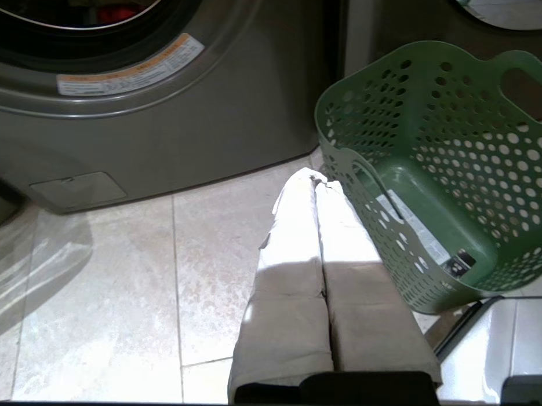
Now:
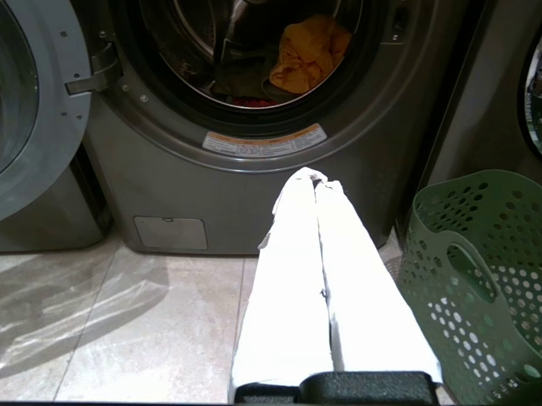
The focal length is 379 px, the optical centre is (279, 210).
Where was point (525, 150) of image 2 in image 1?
[448, 9]
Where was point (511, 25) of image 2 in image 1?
out of view
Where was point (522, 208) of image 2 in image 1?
[453, 81]
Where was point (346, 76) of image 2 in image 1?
out of view
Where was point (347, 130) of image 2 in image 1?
[225, 32]
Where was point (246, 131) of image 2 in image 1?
[103, 63]
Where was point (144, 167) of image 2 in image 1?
[2, 134]
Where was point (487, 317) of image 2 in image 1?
[402, 235]
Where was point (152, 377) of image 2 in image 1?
[102, 340]
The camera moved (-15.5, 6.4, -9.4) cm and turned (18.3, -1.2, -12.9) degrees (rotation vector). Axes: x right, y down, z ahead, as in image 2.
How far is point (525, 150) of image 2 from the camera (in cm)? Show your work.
Match in image 1: (448, 9)
Lens distortion: small
Corrected for the turn = (448, 9) rotated by (-18.3, 1.2, 12.9) degrees = (466, 182)
Disparity in x = 466 − 525 = -59 px
Pixels from centre = 466 − 279 = 187 px
Depth = (focal length × move right − pixels from centre × move ahead) ÷ disparity = (379 × (-15.5) − 187 × (-9.4)) ÷ (-59) = (-5874.5 − (-1757.8)) ÷ (-59) = -4116.7 ÷ (-59) = 69.8 cm
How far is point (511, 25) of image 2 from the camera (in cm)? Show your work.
Match in image 1: out of view, so can't triangulate
Depth by eye ≈ 55.1 cm
